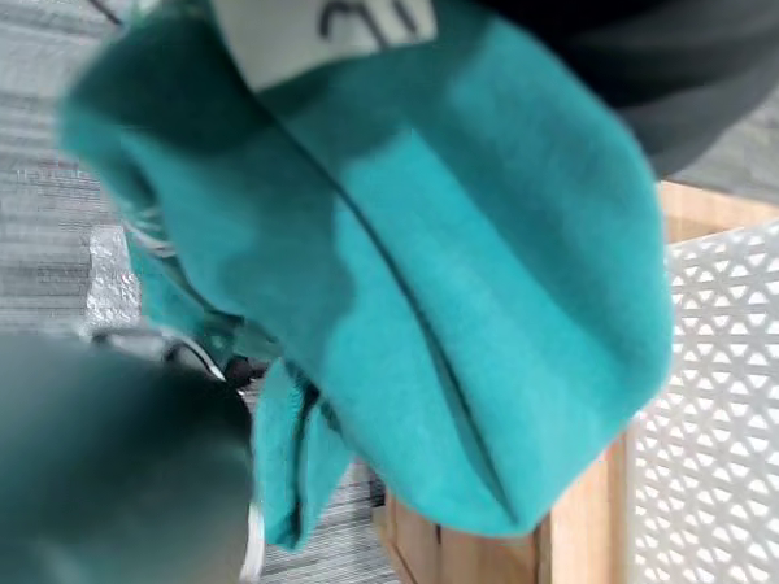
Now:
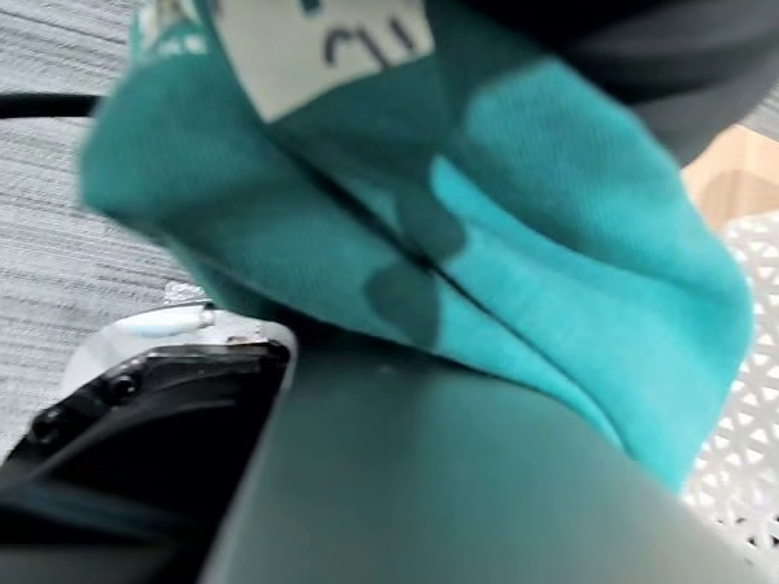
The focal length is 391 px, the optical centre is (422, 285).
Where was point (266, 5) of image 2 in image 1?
moved
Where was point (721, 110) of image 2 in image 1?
on the gripper
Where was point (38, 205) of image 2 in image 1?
out of view
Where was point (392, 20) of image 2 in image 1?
moved
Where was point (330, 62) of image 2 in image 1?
moved
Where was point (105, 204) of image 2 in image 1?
moved
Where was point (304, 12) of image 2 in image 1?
moved
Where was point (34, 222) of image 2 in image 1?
out of view
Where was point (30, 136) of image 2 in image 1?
out of view
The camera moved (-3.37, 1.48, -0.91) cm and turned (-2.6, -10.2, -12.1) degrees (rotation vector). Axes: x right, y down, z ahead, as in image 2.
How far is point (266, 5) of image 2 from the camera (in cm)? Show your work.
In image 1: it moved, so can't triangulate
Estimated depth ≈ 5.4 cm
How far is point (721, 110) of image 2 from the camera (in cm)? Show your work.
In image 1: it moves with the camera, so can't triangulate
Estimated depth ≈ 7.3 cm
